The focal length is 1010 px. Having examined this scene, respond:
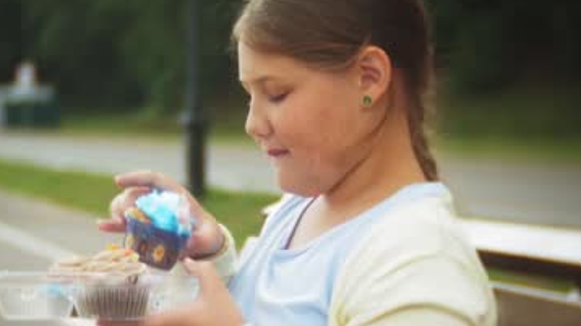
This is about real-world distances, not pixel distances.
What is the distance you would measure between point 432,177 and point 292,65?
0.88 feet

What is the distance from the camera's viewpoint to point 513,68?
91.4 feet

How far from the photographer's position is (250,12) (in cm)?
121

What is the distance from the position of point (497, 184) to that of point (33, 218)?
25.8 feet

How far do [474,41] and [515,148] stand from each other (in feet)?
15.8

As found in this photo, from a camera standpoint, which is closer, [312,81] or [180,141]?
[312,81]

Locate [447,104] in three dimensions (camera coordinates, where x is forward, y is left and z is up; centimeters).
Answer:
(144, -22, 8)

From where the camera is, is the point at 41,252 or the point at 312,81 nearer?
the point at 312,81

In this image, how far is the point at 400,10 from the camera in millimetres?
1202

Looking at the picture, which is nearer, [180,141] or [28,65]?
[28,65]

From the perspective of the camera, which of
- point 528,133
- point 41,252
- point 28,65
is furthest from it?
point 528,133

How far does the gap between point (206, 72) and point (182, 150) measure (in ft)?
21.7

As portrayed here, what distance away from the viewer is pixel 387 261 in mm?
1108

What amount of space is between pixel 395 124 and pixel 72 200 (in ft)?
9.53

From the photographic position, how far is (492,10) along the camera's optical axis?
2758cm

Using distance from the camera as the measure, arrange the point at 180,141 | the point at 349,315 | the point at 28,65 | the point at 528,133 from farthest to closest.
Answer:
the point at 528,133
the point at 180,141
the point at 28,65
the point at 349,315

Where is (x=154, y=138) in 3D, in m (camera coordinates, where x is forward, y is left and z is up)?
(7.27, 0.98, 0.18)

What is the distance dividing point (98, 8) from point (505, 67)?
74.5 ft

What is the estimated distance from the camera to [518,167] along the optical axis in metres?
17.5

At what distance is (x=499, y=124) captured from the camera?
81.9 ft

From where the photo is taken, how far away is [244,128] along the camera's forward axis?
1.32 metres

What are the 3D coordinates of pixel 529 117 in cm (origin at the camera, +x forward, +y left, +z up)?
(2475, -577, 109)

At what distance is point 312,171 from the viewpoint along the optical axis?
1247mm
